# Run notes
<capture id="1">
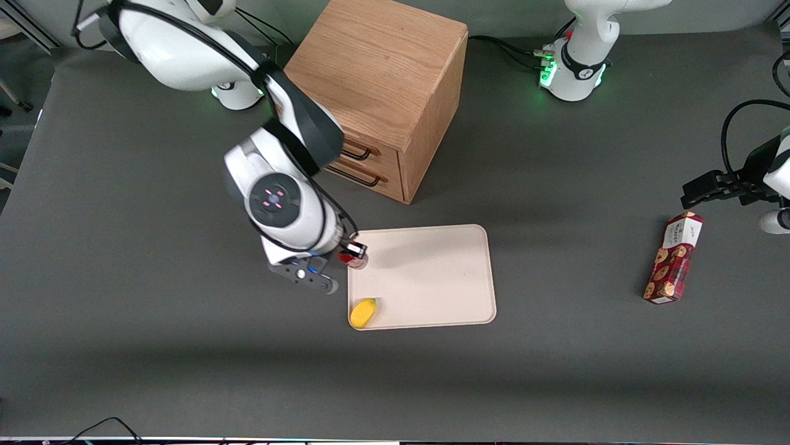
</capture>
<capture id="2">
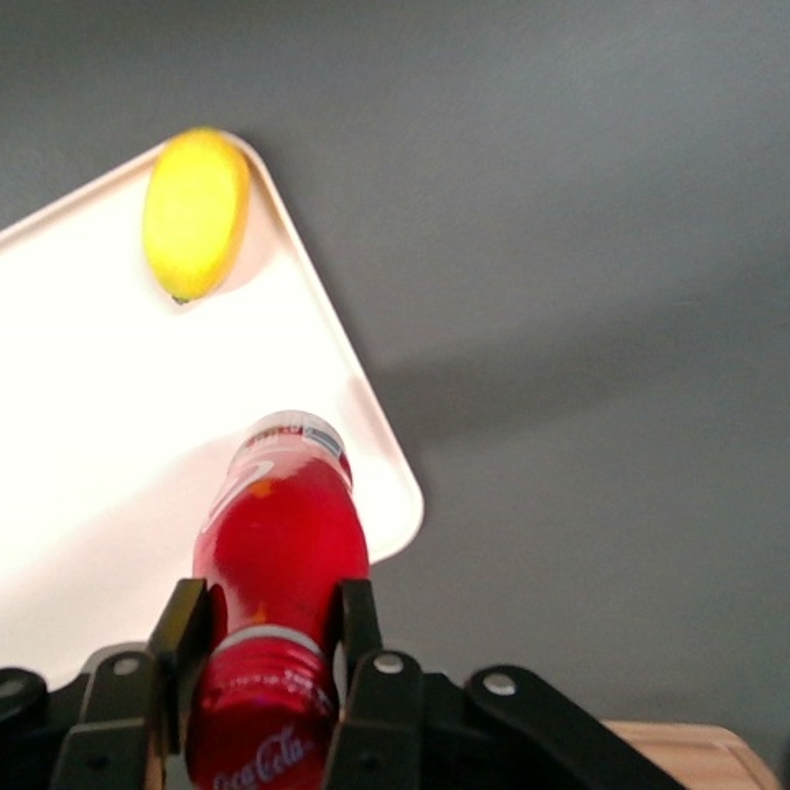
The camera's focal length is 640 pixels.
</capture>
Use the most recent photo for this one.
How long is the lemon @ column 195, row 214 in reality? It comes to about 0.082 meters.
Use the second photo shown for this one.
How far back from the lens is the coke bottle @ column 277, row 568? It's about 0.144 meters away.
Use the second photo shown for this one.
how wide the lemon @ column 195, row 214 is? It's about 0.048 meters across.
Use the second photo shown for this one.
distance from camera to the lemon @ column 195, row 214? Roughly 0.291 meters from the viewpoint.
